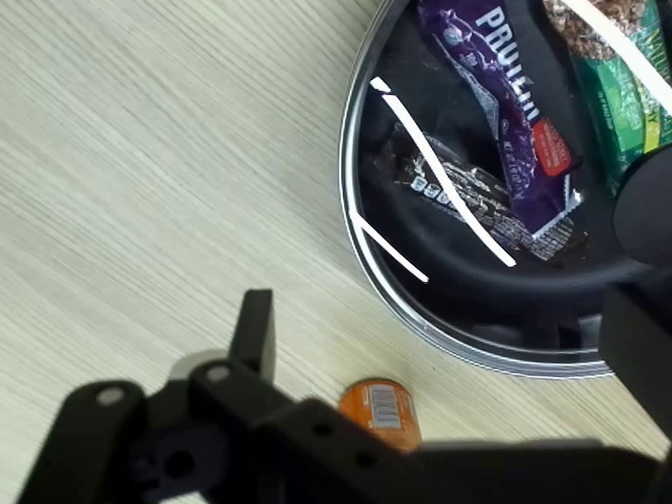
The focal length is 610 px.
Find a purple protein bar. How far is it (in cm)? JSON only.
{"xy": [464, 25], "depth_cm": 29.3}
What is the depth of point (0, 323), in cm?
40.3
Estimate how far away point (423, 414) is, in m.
0.459
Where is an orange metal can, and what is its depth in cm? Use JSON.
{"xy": [375, 400], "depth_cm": 41.8}
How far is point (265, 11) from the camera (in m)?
0.314
